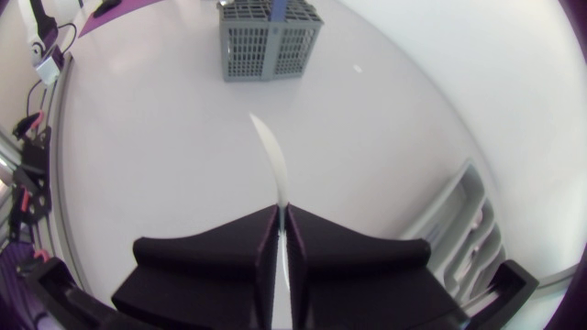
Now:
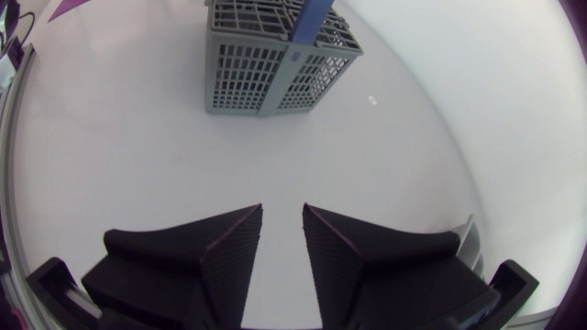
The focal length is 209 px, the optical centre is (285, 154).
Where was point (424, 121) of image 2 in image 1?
[412, 81]
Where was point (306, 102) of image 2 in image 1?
[295, 67]
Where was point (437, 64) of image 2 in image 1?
[419, 32]
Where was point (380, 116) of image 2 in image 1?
[364, 77]
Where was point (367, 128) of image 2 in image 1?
[352, 85]
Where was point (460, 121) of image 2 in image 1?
[451, 79]
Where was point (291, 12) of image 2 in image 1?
[271, 6]
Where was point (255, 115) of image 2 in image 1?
[259, 80]
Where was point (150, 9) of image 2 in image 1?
[170, 22]
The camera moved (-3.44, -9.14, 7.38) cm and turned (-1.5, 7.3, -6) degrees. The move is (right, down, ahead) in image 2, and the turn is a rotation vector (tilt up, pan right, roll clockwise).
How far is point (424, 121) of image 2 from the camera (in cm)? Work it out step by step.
In image 1: (412, 81)
Lens distortion: too large to triangulate
Estimated depth ≈ 40.0 cm
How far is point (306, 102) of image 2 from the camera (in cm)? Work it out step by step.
In image 1: (295, 67)
Lens distortion: too large to triangulate
Estimated depth ≈ 25.8 cm
